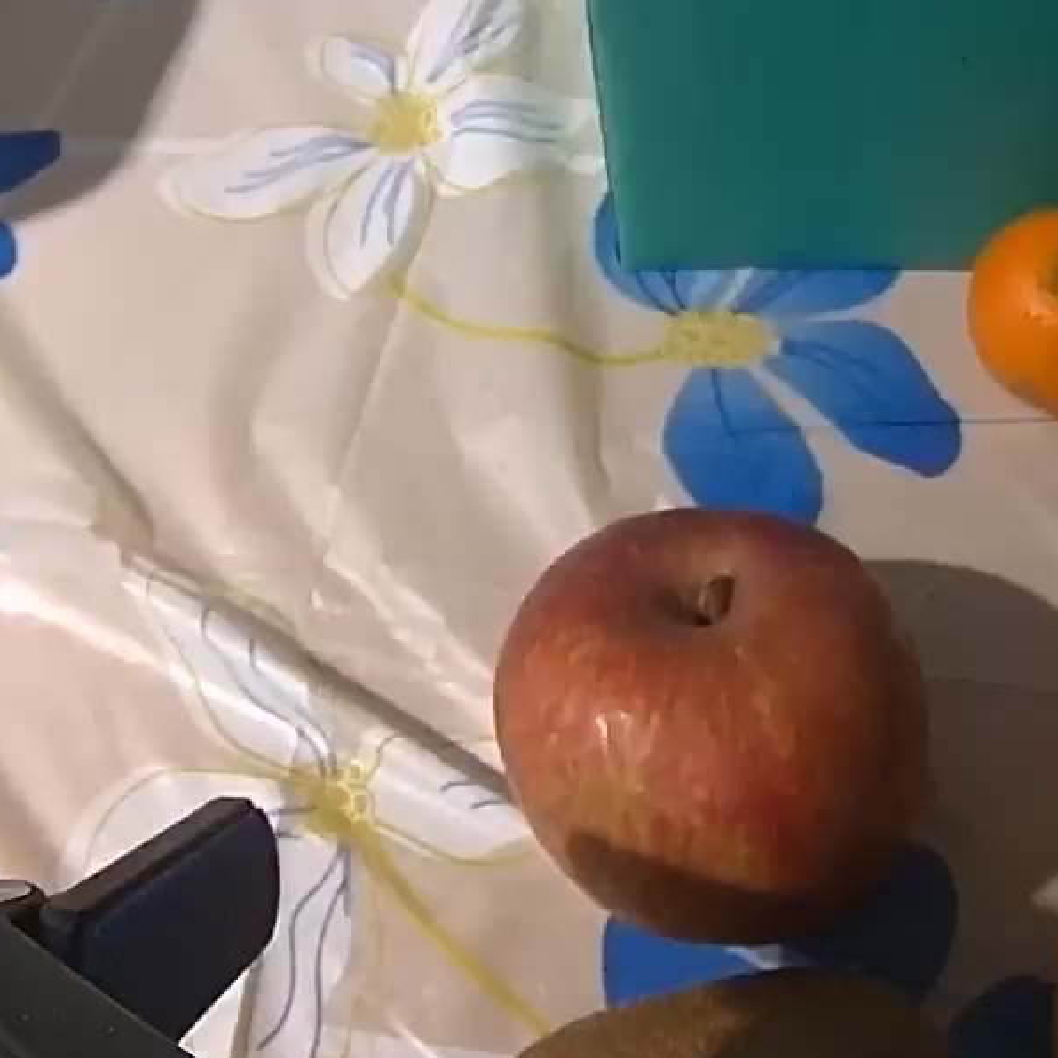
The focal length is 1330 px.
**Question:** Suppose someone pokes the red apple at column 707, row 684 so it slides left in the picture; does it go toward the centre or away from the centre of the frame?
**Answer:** Toward the centre

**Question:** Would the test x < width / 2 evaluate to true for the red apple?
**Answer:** No

